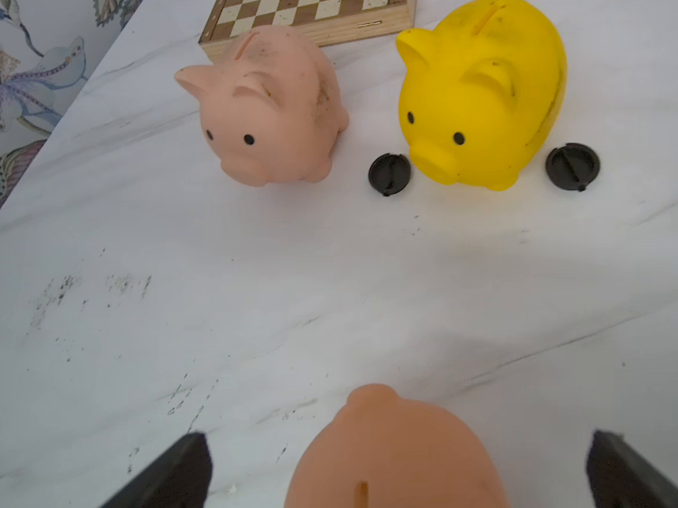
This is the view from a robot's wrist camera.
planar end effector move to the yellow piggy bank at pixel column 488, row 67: 2 in to the right, then 3 in up
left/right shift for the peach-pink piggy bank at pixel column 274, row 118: 3 in to the left
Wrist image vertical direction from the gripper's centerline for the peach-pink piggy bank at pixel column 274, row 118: up
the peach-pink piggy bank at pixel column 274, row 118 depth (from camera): 11 in
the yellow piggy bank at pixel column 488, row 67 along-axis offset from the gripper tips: 6 in
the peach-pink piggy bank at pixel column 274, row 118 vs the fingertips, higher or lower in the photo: higher
